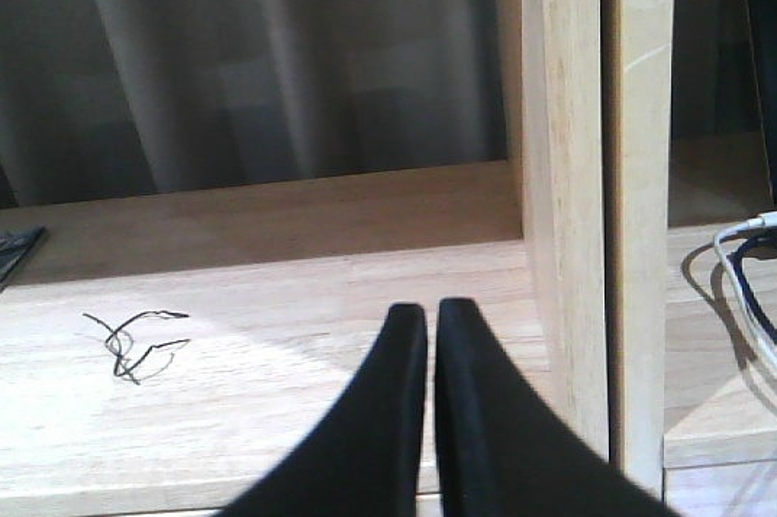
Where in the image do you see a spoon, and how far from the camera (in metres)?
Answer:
I can't find the spoon in this picture.
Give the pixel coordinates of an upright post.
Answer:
<593, 145>
